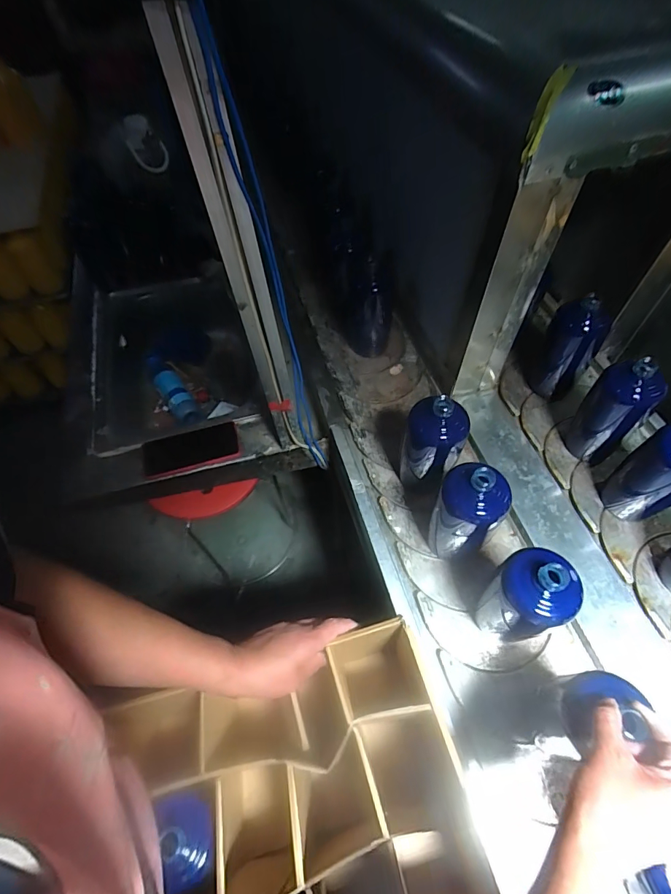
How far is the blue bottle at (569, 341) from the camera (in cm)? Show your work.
Edges: (596, 297), (538, 396)
Real size ≈ 19.3 cm
Size in pixels = √((596 - 538)² + (396 - 297)²) = 115 px
Focal length ≈ 430 px
Depth = focal length · real size / size in pixels = 430 · 19.3 / 115 = 72.2 cm
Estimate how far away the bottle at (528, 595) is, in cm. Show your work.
Edges: (478, 601), (583, 601)
Real size ≈ 12.2 cm
Size in pixels = 583 - 478 = 105 px
Depth = focal length · real size / size in pixels = 430 · 12.2 / 105 = 50.0 cm
